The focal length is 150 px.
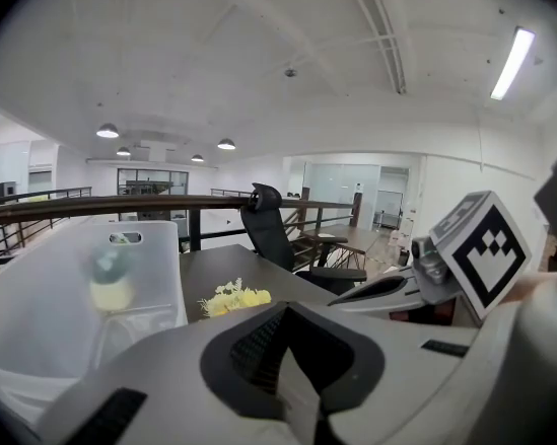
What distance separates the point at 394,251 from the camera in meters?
3.235

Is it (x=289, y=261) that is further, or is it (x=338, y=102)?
(x=338, y=102)

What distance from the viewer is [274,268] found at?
636 mm

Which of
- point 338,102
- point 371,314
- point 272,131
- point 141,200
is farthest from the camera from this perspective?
point 272,131

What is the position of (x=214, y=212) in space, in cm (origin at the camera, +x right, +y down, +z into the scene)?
(-321.9, -52.2, 738.4)

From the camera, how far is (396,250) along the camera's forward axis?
3.212 metres

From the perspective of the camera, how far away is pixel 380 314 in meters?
0.106

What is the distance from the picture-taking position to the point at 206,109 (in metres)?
3.623

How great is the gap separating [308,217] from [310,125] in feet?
7.804

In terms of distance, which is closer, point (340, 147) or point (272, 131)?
point (340, 147)

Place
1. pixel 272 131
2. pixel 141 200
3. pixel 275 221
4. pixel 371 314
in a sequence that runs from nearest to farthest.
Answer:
pixel 371 314, pixel 141 200, pixel 275 221, pixel 272 131

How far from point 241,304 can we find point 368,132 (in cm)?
357.2

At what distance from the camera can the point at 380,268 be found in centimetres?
237.0

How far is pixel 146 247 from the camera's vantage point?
294mm

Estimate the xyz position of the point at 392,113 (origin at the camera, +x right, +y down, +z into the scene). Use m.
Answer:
(2.188, -2.146, 2.176)

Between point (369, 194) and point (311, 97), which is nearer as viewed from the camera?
point (311, 97)

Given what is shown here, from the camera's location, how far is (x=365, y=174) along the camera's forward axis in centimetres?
417.3

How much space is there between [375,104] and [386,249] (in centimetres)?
332.2

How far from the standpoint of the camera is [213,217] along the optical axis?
7.421 m

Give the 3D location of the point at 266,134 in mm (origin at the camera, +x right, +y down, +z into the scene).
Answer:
(-373, -2683, 4276)

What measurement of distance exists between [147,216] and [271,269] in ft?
26.297

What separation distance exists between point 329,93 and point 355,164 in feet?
7.413

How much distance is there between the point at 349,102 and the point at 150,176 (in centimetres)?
716.3
